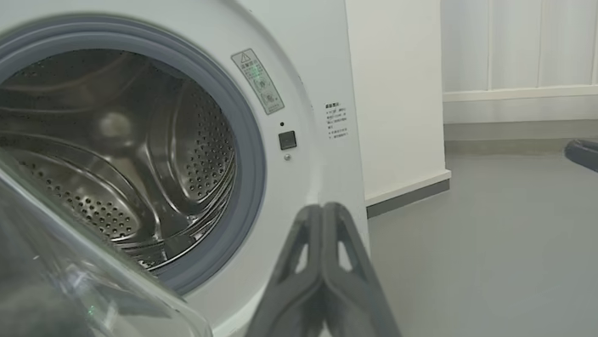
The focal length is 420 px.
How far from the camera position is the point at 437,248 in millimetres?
1119

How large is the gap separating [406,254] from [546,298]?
372 mm

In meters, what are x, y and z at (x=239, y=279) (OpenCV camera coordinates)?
(-0.079, 0.150, 0.567)

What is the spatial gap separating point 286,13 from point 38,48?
0.829 ft

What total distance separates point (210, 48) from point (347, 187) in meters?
0.25

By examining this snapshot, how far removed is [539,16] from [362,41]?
105.3cm

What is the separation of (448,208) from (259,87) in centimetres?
99.6

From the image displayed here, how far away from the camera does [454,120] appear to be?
197.7 cm

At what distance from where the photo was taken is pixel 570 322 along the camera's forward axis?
0.77 meters

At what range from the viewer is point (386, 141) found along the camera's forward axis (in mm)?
1305

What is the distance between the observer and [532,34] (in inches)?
68.80

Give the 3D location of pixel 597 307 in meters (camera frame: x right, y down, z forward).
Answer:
(0.625, 0.292, 0.791)

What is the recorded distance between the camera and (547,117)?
1.86 m

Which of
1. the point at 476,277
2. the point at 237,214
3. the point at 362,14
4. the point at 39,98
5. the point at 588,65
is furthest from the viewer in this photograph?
the point at 588,65

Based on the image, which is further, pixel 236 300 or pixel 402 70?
pixel 402 70

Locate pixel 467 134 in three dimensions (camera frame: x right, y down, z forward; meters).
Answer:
(0.829, -0.166, 1.981)

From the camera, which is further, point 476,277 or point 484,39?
point 484,39

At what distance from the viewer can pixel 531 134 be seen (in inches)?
74.98

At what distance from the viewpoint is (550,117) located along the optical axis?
6.079ft

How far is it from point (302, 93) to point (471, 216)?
933 mm

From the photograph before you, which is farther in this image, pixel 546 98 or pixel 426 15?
pixel 546 98

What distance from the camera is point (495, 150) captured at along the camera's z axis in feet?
5.74

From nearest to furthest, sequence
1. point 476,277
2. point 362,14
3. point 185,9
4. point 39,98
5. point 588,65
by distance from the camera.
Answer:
point 185,9, point 39,98, point 476,277, point 362,14, point 588,65
